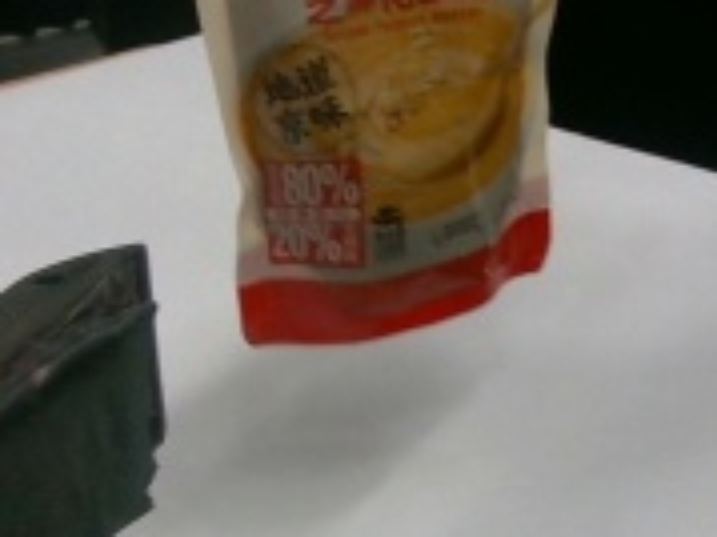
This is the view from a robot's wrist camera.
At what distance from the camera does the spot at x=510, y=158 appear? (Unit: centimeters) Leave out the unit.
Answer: 21.6
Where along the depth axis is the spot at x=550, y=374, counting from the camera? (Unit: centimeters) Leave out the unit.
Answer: 35.4
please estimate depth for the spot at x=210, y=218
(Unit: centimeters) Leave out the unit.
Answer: 45.2
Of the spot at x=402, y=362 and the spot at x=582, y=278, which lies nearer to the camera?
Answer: spot at x=402, y=362
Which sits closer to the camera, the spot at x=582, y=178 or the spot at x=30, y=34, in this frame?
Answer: spot at x=582, y=178
